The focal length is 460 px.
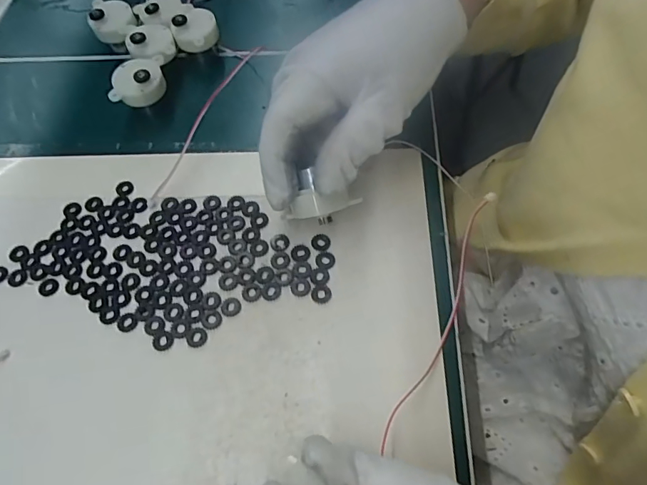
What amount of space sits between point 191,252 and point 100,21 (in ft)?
0.649

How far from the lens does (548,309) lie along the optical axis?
10.27 inches

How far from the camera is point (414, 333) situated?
0.771 ft

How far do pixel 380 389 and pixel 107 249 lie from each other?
0.567 ft

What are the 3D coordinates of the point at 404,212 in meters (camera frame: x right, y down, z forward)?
(0.048, -0.018, 0.268)

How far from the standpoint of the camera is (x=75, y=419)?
0.221m

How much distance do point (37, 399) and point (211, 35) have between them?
25.2cm

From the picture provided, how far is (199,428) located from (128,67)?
233 millimetres

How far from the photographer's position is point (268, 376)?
0.228 meters

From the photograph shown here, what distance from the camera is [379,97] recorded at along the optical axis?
9.03 inches

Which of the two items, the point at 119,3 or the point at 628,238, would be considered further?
the point at 119,3

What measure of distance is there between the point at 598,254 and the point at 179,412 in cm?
20.7

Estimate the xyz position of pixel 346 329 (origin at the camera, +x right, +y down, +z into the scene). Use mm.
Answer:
(12, 45, 237)

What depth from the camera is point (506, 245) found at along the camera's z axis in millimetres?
266

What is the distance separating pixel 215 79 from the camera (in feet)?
1.107

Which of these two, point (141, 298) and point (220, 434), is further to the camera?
point (141, 298)

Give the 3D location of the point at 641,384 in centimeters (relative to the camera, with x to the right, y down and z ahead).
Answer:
(13.6, 6.1, 19.6)

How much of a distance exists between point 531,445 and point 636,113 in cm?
22.6

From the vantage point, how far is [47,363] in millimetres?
235

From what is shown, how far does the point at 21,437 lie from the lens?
0.720 ft

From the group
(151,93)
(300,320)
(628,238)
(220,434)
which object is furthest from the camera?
(151,93)

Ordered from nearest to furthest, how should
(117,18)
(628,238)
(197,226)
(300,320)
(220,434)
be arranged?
(628,238) < (220,434) < (300,320) < (197,226) < (117,18)

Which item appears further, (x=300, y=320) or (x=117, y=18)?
(x=117, y=18)
